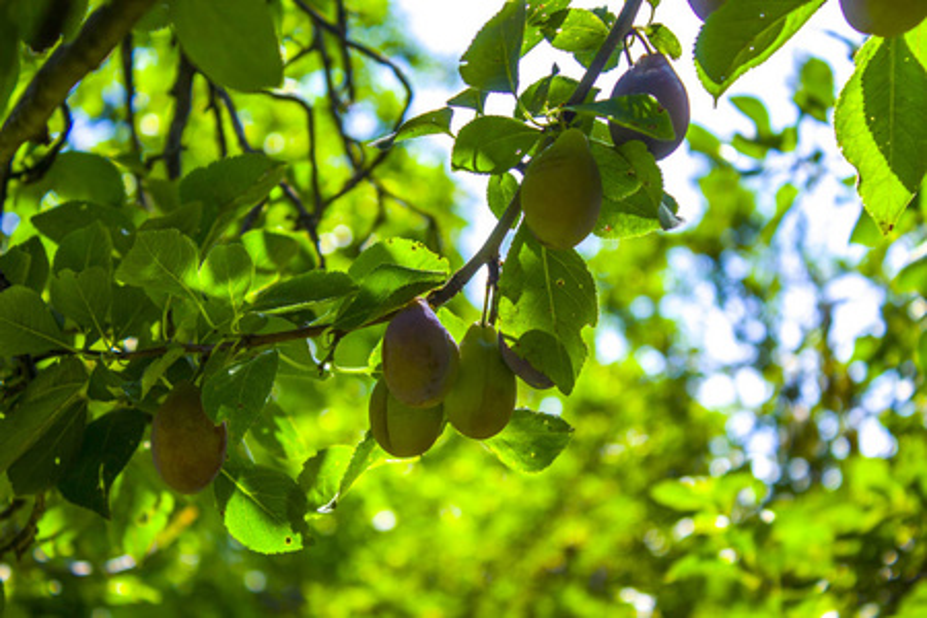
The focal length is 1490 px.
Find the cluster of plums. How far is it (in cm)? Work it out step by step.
Location: (443, 382)
Opposite edges: (371, 400), (528, 363)
Apparent span = √((528 - 371)² + (400 - 363)²) = 161 px
True span ≈ 5.8 cm
Distance = focal length × true span / apparent span = 1490 × 5.8 / 161 = 53.7 cm
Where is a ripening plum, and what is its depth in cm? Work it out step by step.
Location: (563, 192)
Opposite edges: (555, 248), (571, 128)
Apparent span = √((571 - 555)² + (248 - 128)²) = 121 px
True span ≈ 4.2 cm
Distance = focal length × true span / apparent span = 1490 × 4.2 / 121 = 51.7 cm
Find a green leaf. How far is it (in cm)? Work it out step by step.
Location: (546, 307)
Opposite edges: (524, 227), (567, 394)
Apparent span = √((567 - 524)² + (394 - 227)²) = 172 px
True span ≈ 6.5 cm
Distance = focal length × true span / apparent span = 1490 × 6.5 / 172 = 56.3 cm
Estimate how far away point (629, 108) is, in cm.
50.6
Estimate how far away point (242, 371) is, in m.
0.55
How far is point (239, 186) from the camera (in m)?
0.69
